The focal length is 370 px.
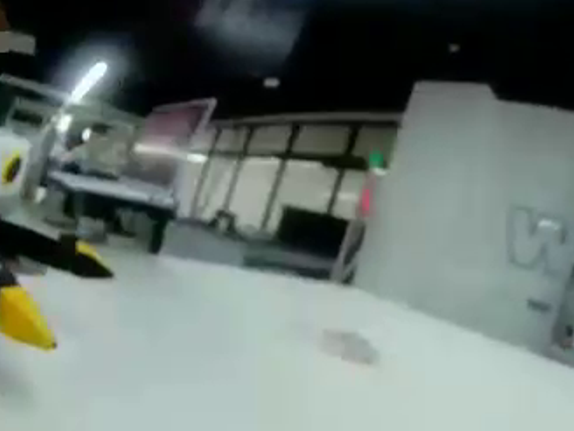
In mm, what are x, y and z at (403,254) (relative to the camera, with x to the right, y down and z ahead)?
(943, 312, 2897)

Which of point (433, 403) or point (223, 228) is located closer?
point (433, 403)

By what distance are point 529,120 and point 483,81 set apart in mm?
566

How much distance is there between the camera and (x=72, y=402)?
0.190m

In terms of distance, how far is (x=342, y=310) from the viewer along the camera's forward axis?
812mm

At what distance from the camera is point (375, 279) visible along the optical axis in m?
2.983

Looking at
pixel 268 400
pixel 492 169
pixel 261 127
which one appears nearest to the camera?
pixel 268 400

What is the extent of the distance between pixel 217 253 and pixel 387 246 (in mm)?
1398

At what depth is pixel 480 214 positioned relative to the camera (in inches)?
103.13

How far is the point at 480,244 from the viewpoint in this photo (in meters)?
2.560

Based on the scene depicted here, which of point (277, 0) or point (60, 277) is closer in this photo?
point (60, 277)

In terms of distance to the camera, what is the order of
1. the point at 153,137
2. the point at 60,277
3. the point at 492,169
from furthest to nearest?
the point at 492,169 > the point at 153,137 > the point at 60,277

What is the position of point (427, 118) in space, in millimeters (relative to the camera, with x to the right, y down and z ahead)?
(1205, -907, 3072)

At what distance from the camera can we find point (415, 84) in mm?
3235

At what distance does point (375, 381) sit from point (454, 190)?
273.0cm

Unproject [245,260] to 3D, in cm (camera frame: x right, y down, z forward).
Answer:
(-29.2, 30.7, 260.2)

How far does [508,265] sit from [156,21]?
2.663 metres

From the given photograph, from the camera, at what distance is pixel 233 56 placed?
0.816m

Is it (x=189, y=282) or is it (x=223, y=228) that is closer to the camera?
(x=189, y=282)

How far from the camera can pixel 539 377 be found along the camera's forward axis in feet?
1.919

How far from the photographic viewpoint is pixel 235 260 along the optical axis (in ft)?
8.121

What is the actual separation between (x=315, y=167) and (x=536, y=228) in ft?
8.716

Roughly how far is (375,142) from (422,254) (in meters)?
1.640
